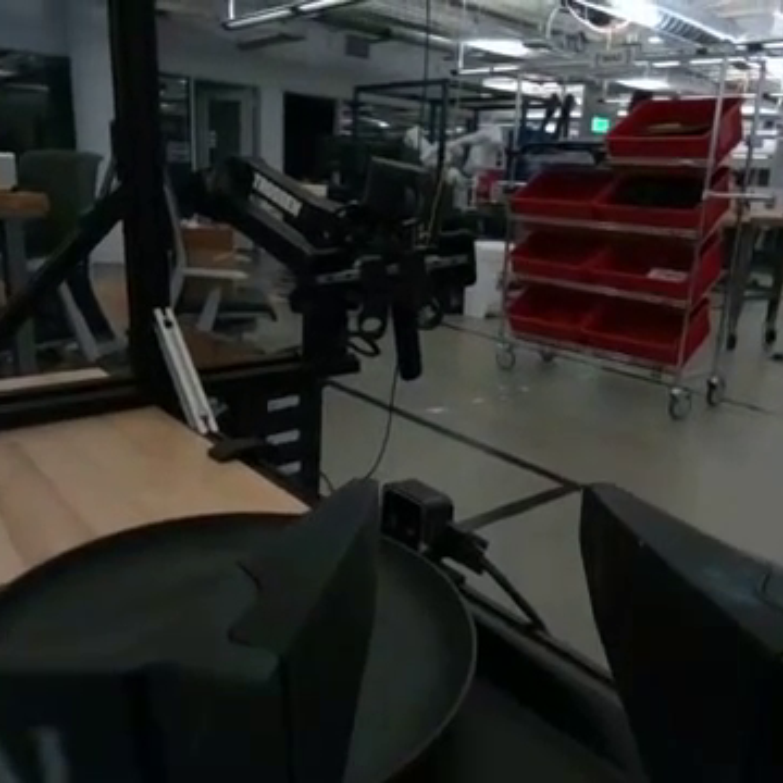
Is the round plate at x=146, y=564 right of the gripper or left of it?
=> Left.
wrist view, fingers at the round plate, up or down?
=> Down.
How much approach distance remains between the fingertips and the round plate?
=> 273 mm.
